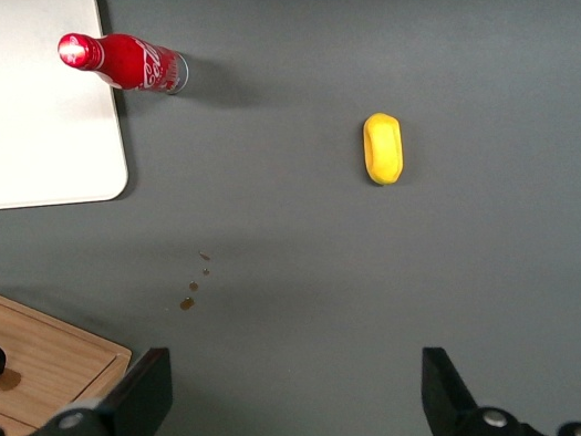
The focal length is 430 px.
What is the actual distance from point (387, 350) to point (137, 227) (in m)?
0.373

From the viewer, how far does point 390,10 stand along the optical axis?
0.478 m

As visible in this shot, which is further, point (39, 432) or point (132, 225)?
point (132, 225)

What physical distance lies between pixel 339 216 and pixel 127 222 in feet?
0.907

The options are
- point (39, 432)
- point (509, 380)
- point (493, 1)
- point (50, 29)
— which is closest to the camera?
point (39, 432)

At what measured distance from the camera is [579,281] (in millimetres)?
529

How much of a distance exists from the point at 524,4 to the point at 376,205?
0.937ft

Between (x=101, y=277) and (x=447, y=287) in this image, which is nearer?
(x=447, y=287)

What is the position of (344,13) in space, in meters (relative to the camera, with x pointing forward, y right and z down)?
(0.484, 0.063, -0.237)

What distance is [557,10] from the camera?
460 millimetres

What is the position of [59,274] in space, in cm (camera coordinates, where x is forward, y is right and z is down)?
(60.0, -31.4, 7.7)

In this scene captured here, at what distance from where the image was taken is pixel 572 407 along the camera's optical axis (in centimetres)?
57.0

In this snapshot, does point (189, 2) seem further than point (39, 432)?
Yes

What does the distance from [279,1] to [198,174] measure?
22.8 centimetres

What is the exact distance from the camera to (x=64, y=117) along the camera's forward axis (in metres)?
0.547

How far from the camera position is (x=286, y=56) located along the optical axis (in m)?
0.502

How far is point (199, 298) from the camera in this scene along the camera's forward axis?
0.587 m

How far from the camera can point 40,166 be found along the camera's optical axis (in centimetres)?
56.5

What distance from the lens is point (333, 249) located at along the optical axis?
0.552 m

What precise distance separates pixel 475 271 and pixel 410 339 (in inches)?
4.97

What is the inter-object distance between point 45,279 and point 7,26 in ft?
1.066

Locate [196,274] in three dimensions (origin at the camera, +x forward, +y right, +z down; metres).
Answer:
(0.580, -0.125, 0.076)

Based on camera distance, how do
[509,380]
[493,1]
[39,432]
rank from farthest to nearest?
[509,380]
[493,1]
[39,432]
